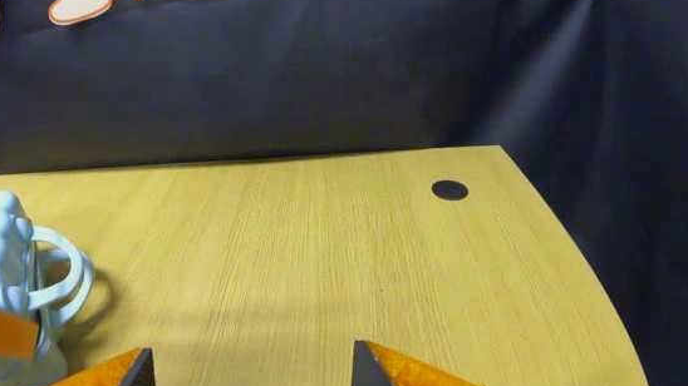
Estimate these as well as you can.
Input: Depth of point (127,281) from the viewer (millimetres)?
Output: 434mm.
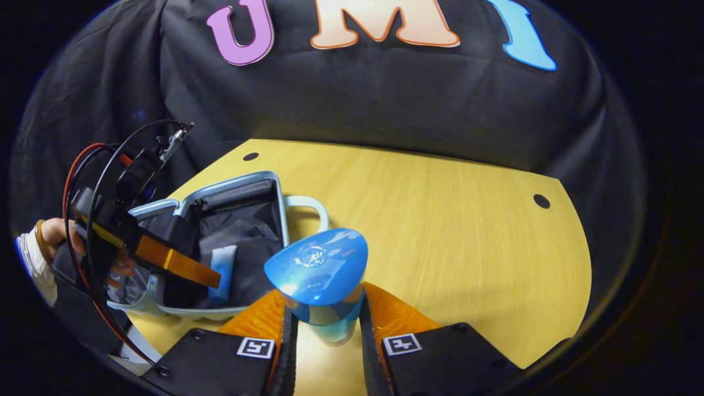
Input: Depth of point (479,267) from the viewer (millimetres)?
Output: 288mm.
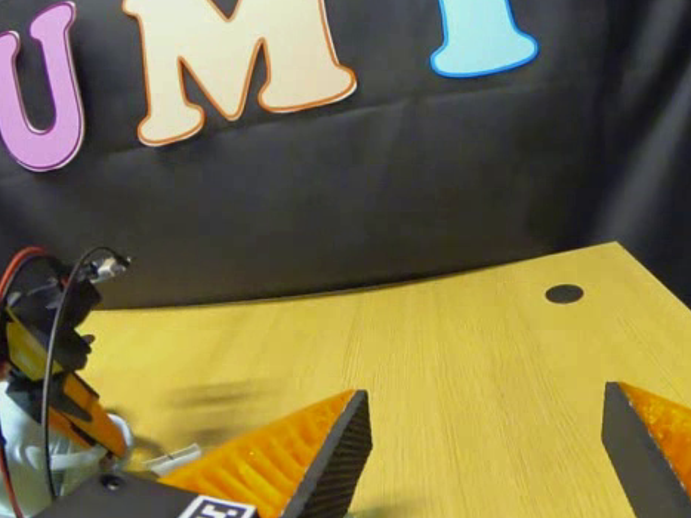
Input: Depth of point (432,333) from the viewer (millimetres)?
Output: 629mm.
